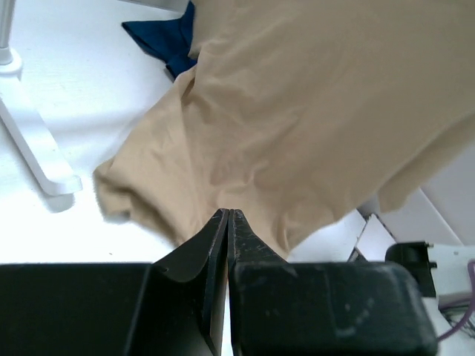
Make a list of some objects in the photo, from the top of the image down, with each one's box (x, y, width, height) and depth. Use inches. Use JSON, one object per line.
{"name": "white metal stand", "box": [0, 0, 82, 195], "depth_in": 12.1}
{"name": "navy blue cloth", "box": [122, 1, 75, 77], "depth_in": 23.7}

